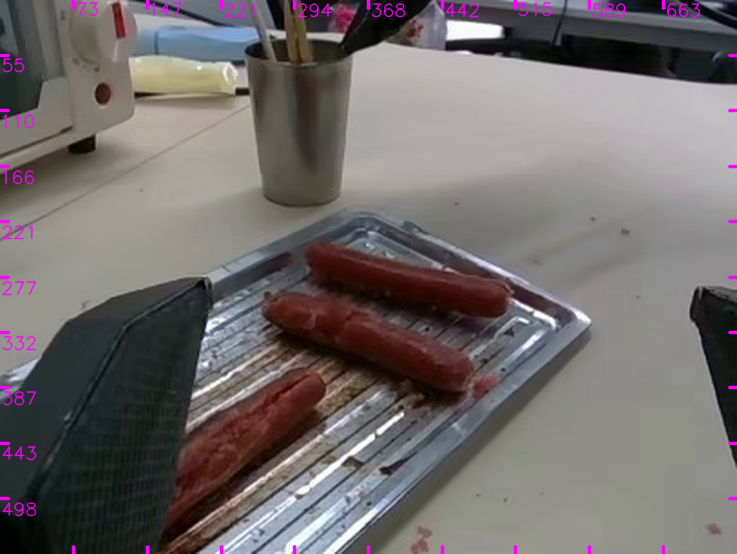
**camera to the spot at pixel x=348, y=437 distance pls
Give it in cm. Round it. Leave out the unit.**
26

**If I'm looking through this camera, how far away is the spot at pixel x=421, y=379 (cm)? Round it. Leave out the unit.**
28

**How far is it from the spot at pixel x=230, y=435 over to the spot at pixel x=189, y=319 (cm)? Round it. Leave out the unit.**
15

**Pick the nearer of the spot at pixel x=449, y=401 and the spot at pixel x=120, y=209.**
spot at pixel x=449, y=401

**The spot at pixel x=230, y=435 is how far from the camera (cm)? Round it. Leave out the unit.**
24

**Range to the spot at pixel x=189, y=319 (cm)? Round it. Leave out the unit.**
9

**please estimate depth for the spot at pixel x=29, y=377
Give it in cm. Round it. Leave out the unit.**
7

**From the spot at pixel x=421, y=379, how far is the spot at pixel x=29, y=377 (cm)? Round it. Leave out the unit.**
22

